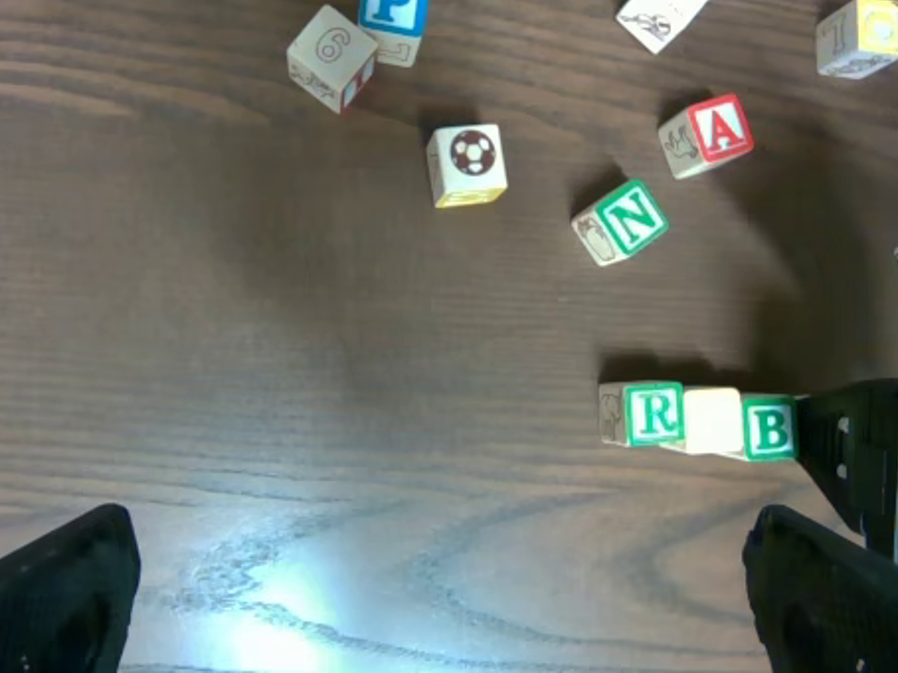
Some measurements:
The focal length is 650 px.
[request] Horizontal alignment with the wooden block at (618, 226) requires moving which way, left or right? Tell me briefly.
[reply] Right for the wooden block at (618, 226).
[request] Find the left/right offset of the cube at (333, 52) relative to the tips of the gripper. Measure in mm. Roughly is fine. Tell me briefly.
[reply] Something like 46 millimeters to the left.
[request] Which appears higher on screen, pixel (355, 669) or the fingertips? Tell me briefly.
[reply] In the photo, the fingertips appear higher than pixel (355, 669).
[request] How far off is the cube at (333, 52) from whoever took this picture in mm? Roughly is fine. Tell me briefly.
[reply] It's about 289 millimeters away.
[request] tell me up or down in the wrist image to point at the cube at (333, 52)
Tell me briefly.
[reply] I'd say up.
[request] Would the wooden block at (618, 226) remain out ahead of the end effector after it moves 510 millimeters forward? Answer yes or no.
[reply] No
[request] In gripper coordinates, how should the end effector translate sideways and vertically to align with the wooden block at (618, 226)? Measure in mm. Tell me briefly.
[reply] You'd move 87 millimeters to the right and 23 millimeters down.
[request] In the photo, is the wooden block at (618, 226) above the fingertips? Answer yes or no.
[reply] Yes.
